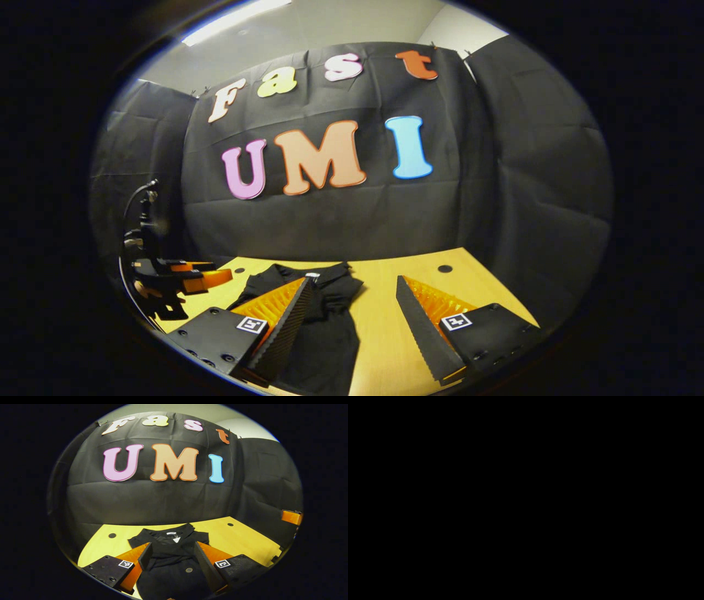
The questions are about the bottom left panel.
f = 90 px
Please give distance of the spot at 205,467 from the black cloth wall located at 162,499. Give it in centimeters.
~40 centimeters
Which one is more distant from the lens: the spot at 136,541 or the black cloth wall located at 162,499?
the black cloth wall located at 162,499
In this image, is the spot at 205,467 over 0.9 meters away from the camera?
no
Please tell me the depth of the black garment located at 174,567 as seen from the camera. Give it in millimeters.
~205 millimeters
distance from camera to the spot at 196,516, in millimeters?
~657 millimeters
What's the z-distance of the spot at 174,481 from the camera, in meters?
~0.53 meters
